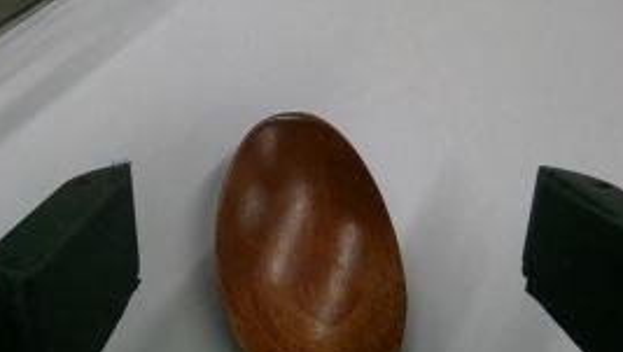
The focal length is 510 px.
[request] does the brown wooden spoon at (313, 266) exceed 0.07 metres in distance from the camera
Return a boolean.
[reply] true
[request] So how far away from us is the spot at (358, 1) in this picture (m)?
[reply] 0.175
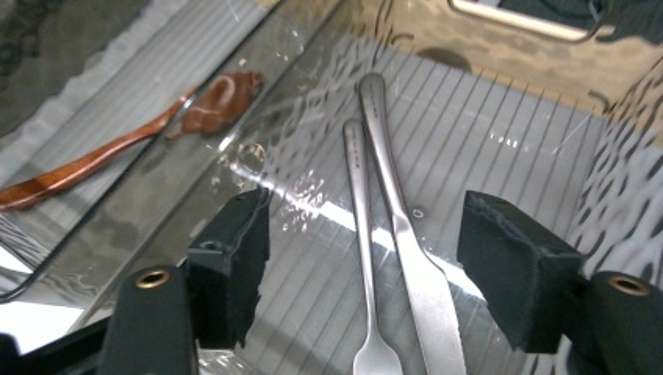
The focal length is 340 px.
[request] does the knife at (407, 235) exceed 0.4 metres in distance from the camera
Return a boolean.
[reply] false
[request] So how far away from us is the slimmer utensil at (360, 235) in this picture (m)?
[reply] 0.188
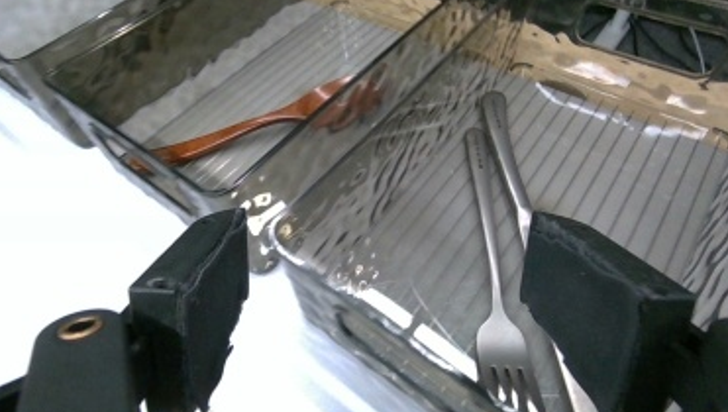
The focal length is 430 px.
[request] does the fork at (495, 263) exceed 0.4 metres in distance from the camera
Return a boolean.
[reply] false
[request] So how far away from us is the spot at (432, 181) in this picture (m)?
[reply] 0.268
